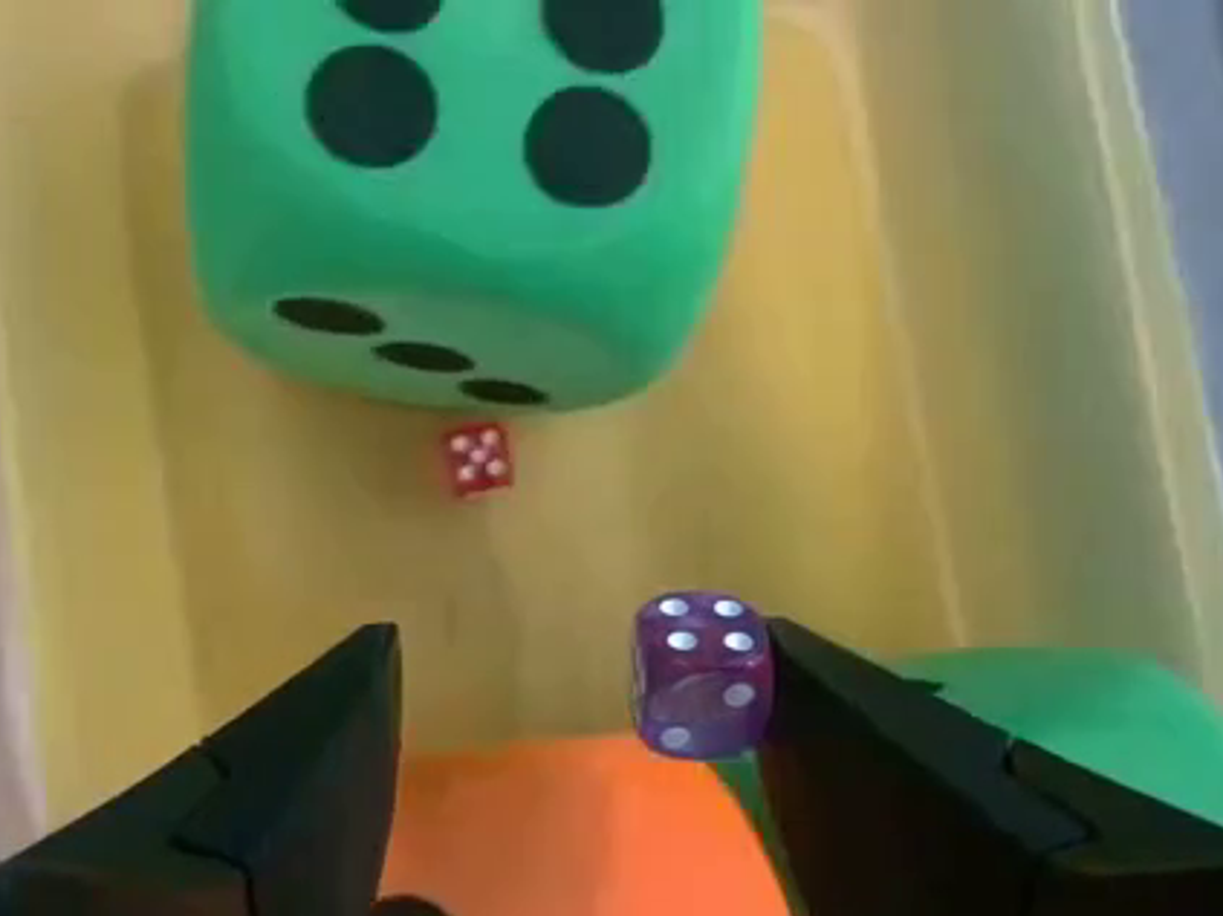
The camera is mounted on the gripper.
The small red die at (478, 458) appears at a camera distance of 7.7in.
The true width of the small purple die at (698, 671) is 0.6in.
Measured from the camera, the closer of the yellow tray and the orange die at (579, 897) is the orange die.
